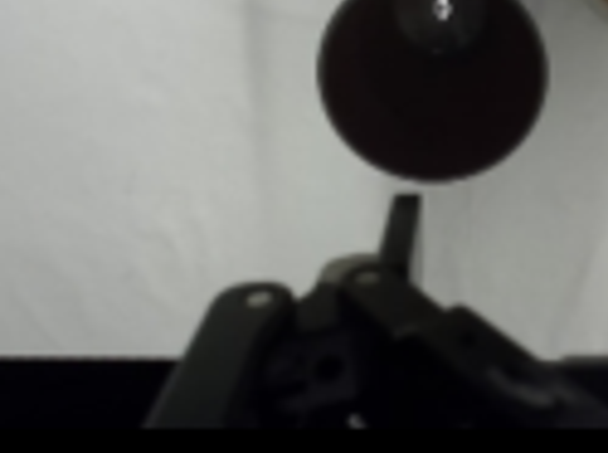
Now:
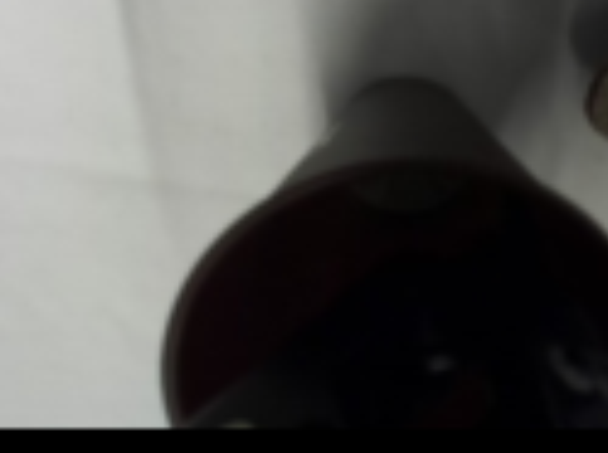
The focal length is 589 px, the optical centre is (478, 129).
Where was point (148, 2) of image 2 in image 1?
out of view
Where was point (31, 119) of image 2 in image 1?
out of view
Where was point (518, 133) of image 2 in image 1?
out of view
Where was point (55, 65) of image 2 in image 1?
out of view
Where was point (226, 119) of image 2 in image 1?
out of view
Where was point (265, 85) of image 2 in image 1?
out of view
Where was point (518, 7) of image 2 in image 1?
out of view
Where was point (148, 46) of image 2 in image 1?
out of view
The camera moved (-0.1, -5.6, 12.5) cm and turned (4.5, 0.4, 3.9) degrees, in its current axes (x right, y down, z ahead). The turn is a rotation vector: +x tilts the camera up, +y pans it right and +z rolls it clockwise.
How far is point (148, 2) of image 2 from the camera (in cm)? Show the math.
Same point in image 1: out of view, so can't triangulate
Depth: about 21.0 cm
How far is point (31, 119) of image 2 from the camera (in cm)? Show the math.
Same point in image 1: out of view, so can't triangulate
Depth: about 22.2 cm
